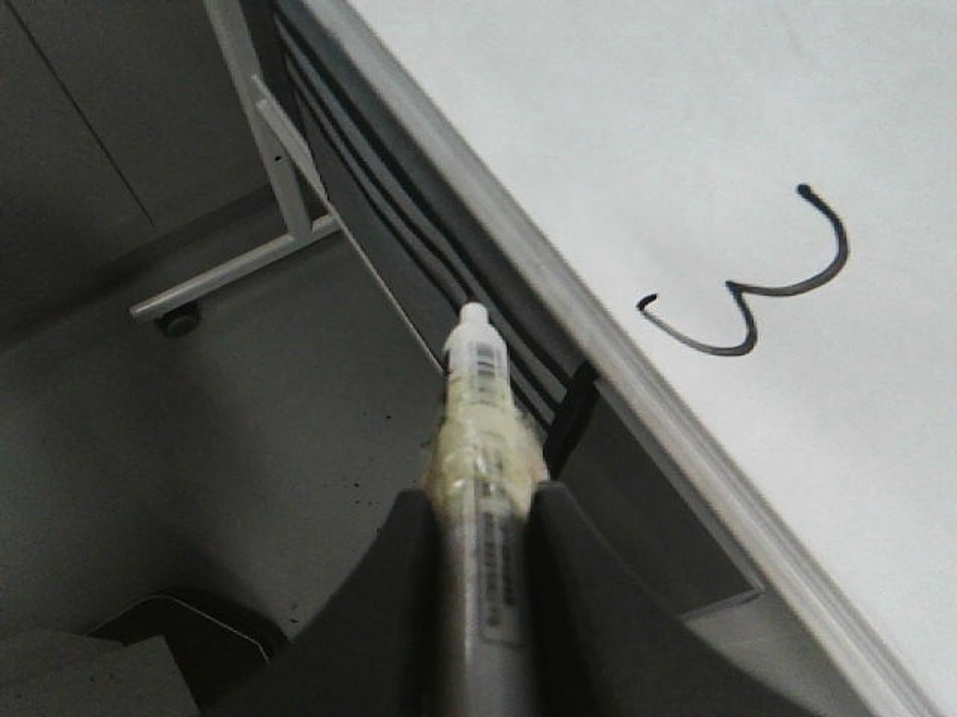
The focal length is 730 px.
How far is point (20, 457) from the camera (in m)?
1.09
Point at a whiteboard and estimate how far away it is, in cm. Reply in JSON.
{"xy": [655, 133], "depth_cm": 26.3}
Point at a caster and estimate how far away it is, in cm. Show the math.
Location: (177, 321)
Opposite edges: (161, 331), (199, 312)
Apparent size = sqrt((199 - 161)^2 + (331 - 312)^2) = 42 px
Real size ≈ 6.5 cm
Depth = focal length * real size / apparent size = 730 * 6.5 / 42 = 113.0 cm
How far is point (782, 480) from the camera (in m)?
0.25
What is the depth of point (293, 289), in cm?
122.8
